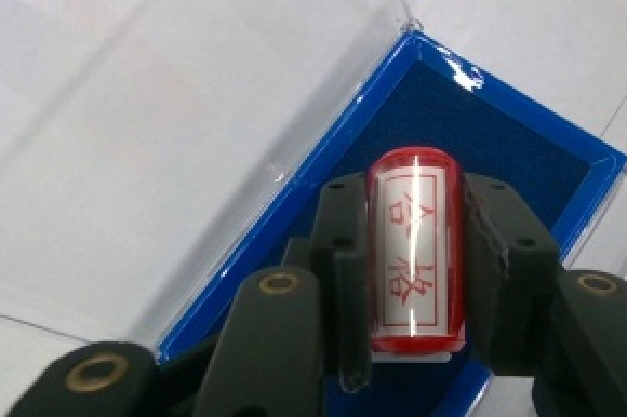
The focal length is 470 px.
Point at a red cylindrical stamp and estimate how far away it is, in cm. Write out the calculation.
Position in the image: (414, 178)
Opposite edges: (412, 147), (420, 352)
Apparent size = √((420 − 412)² + (352 − 147)²) = 205 px
Physical size ≈ 4.6 cm
Distance from the camera = focal length × physical size / apparent size = 470 × 4.6 / 205 = 10.5 cm
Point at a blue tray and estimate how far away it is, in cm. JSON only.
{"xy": [429, 102], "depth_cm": 15.2}
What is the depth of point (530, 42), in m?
0.171
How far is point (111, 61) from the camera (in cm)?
17.3
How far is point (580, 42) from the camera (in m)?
0.171
